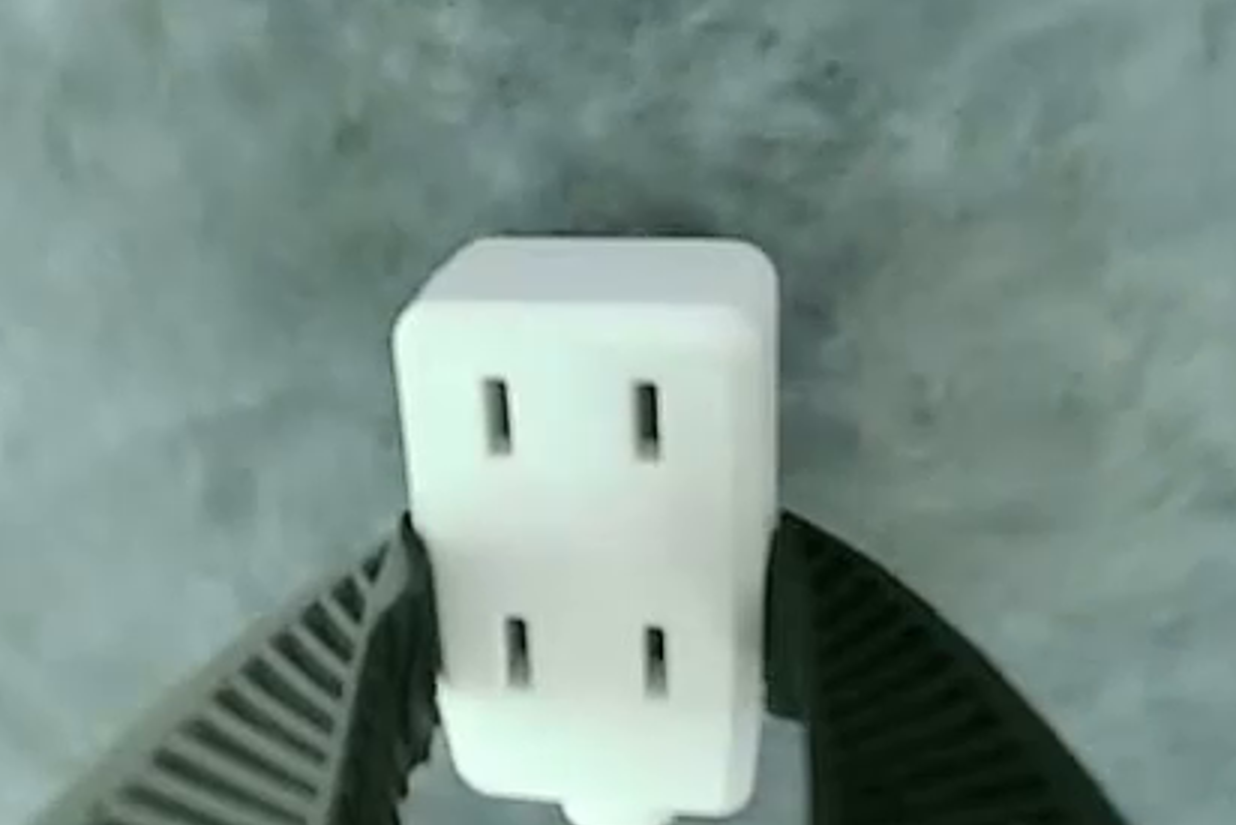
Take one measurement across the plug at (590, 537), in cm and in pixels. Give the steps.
Real size ≈ 2.9 cm
Edge pixels: (421, 537), (769, 537)
Size in pixels = 769 − 421 = 348 px
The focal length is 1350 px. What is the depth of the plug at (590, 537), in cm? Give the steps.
Depth = focal length × real size ÷ size in pixels = 1350 × 2.9 ÷ 348 = 11.2 cm
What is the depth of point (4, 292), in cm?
12.7
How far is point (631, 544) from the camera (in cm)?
10.9
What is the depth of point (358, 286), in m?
0.128
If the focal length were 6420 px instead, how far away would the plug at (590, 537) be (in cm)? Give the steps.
Depth = focal length × real size ÷ size in pixels = 6420 × 2.9 ÷ 348 = 53.5 cm
